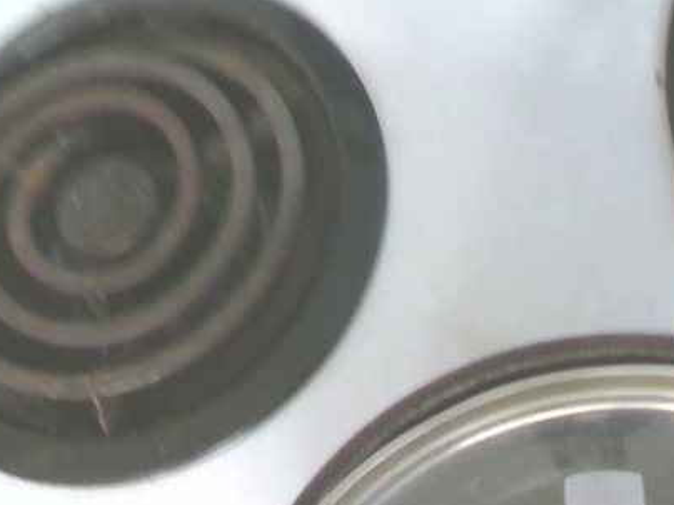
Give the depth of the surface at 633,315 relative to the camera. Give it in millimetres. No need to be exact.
From the lens, the surface at 633,315 is about 298 mm away.
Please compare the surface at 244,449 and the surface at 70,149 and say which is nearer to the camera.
From the camera's viewpoint, the closer of the surface at 244,449 and the surface at 70,149 is the surface at 244,449.
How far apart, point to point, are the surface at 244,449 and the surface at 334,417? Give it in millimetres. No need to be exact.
The vector from the surface at 244,449 to the surface at 334,417 has a length of 29 mm.
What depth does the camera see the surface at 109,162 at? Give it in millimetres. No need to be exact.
Along the camera's viewing axis, the surface at 109,162 is 352 mm out.
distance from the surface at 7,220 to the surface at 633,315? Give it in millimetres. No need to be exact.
distance from the surface at 7,220 to the surface at 633,315 is roughly 209 mm
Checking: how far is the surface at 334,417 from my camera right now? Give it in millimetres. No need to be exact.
In camera coordinates, the surface at 334,417 has a depth of 305 mm.
